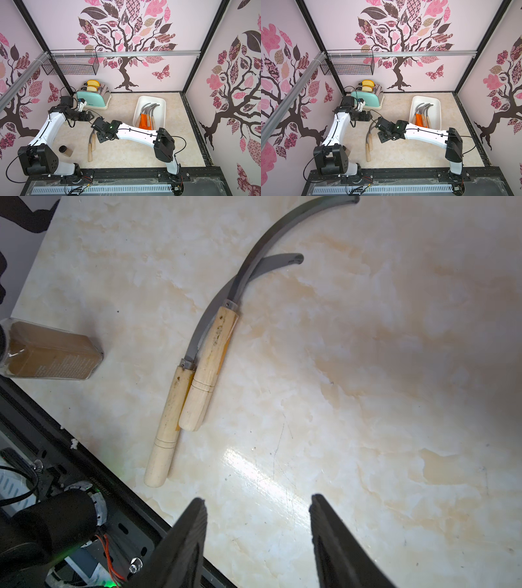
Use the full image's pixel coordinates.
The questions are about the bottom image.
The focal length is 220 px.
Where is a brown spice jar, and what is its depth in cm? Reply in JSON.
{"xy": [44, 353], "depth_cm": 21.1}
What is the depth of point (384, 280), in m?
0.216
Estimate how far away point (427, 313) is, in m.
0.207
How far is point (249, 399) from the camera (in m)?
0.240
